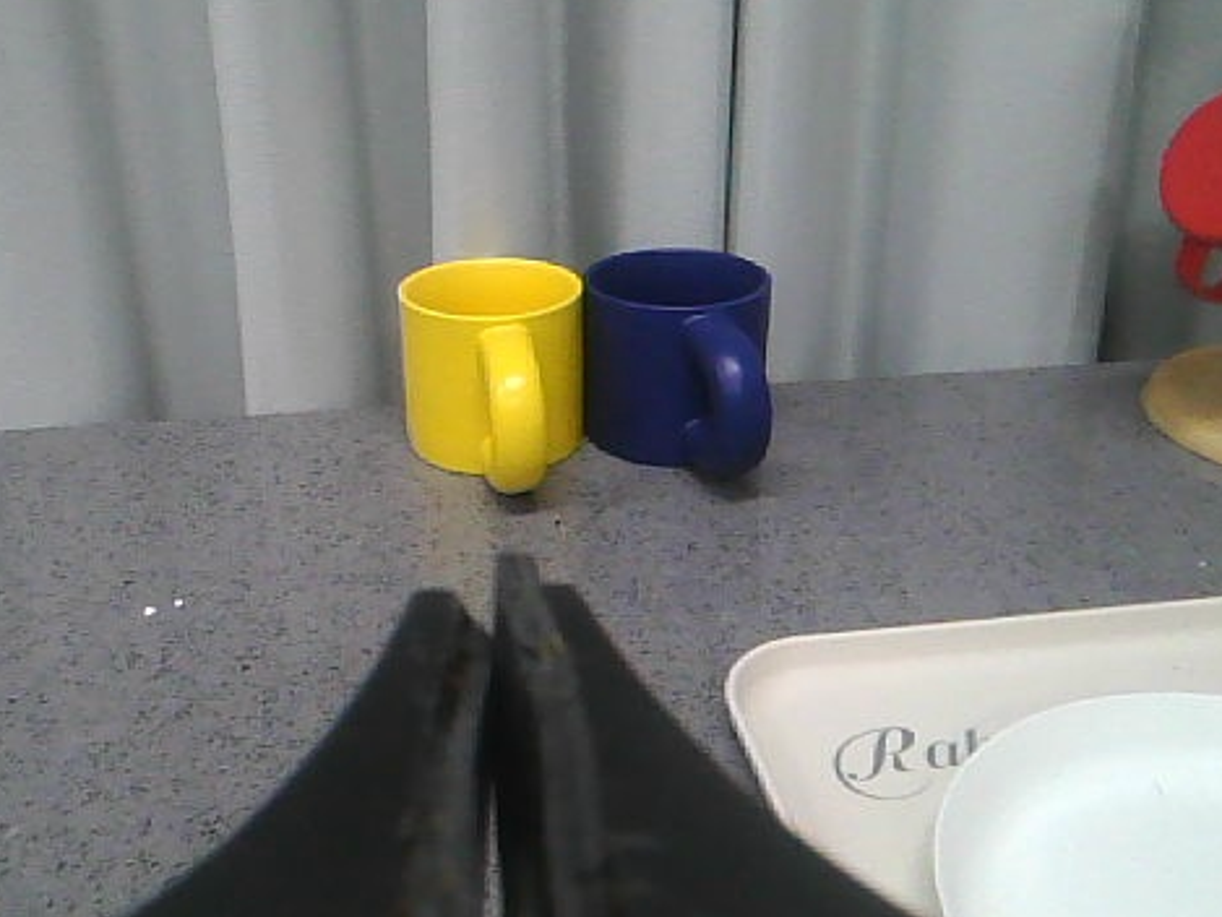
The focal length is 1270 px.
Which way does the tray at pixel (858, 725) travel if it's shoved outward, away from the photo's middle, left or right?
Right
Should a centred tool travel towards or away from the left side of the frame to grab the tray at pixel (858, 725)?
Away from
